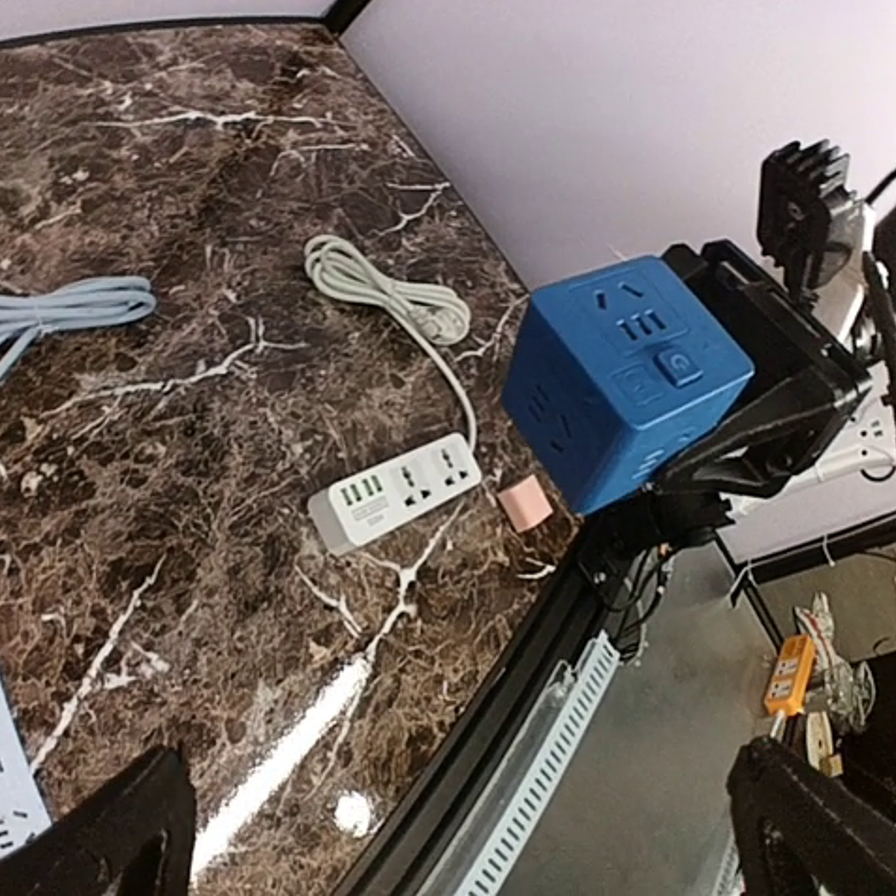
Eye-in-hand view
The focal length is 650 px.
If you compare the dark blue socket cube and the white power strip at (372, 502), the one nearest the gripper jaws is the dark blue socket cube.
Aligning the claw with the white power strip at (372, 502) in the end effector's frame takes 0.065 m to the left and 0.142 m down.
